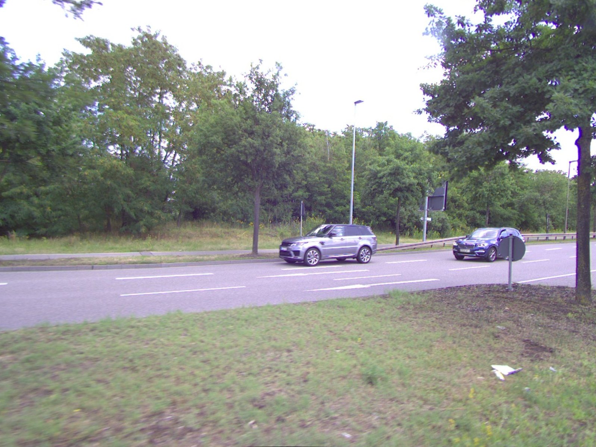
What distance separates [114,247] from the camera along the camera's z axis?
1945cm

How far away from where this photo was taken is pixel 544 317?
6.26 metres

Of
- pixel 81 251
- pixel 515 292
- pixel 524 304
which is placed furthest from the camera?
pixel 81 251

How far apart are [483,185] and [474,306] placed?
2718cm

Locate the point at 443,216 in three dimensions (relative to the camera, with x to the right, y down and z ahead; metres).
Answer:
(14.38, -0.69, 36.73)

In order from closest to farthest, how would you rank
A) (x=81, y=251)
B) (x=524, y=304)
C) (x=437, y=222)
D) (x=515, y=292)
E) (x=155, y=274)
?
(x=524, y=304) < (x=515, y=292) < (x=155, y=274) < (x=81, y=251) < (x=437, y=222)

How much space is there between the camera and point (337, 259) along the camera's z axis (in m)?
18.1

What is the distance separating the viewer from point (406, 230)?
117ft

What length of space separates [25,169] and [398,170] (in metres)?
18.9

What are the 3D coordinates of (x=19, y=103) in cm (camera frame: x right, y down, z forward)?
(-273, -113, 353)

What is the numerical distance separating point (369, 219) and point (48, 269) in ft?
89.7

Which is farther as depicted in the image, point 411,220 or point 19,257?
point 411,220

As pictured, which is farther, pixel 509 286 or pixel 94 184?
pixel 94 184

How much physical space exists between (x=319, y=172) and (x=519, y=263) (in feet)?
60.9

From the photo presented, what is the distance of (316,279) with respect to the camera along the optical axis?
36.3 feet

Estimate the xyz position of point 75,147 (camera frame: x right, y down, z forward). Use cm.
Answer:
(-842, -277, 1369)

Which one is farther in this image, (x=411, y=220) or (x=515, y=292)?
(x=411, y=220)

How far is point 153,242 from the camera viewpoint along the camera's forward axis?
21.2m

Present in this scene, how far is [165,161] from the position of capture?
25276mm

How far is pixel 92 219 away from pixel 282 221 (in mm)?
15668

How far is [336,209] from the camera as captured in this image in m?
32.7

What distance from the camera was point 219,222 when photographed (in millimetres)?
31554

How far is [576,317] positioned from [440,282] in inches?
172
